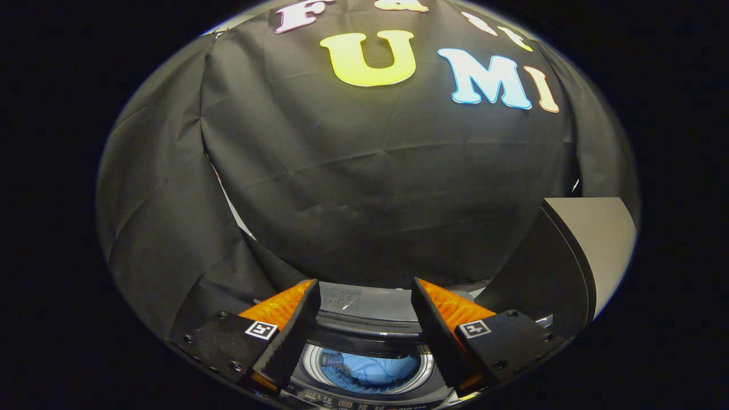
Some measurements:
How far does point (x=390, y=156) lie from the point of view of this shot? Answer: 24.2 inches.
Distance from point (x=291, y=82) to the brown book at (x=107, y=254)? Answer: Not in the image.
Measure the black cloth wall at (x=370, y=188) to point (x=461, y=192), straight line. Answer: 14.2 inches.
